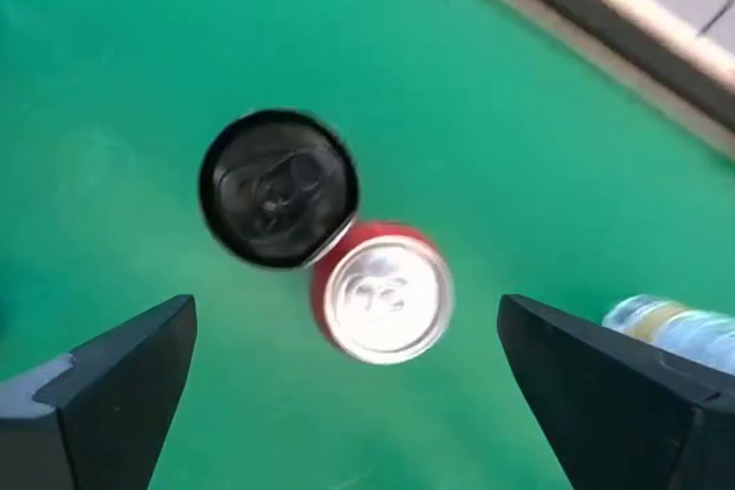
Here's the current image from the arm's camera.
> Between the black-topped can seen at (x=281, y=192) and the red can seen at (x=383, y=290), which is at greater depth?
the red can
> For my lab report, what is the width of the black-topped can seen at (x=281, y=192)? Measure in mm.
~57mm
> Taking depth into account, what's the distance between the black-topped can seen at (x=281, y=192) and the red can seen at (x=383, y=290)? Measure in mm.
~65mm
